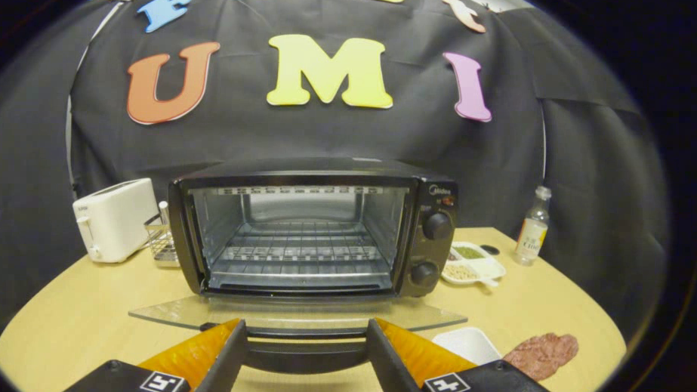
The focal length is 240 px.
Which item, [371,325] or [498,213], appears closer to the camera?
[371,325]

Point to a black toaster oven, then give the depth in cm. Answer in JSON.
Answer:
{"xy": [312, 226], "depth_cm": 47.2}

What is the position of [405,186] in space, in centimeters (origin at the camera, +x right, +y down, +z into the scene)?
(6.4, -1.3, 27.1)

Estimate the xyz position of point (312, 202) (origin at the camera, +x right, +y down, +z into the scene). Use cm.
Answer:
(-7.1, 1.3, 47.7)

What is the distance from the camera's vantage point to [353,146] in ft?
2.186

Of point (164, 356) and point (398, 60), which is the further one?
point (398, 60)

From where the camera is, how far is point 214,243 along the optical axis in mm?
295

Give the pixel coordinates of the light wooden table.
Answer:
(70,324)

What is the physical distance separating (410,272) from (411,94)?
0.615m

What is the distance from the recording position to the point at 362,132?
2.179ft

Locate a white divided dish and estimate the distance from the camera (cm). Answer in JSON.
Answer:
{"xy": [474, 262], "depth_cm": 42.6}

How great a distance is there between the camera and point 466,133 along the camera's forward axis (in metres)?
0.713

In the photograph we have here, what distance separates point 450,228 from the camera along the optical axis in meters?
0.275

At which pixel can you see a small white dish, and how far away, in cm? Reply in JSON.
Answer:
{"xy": [467, 344], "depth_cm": 19.0}

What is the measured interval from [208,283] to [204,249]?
5.5cm

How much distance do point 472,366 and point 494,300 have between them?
13.40 inches

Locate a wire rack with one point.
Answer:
(164, 241)

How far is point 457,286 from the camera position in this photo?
366 millimetres

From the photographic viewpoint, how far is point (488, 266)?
408 millimetres

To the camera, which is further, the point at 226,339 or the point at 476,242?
the point at 476,242

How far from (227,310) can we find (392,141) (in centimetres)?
62.3

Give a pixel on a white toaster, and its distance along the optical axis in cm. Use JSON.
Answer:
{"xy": [115, 218], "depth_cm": 32.0}

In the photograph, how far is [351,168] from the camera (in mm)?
293
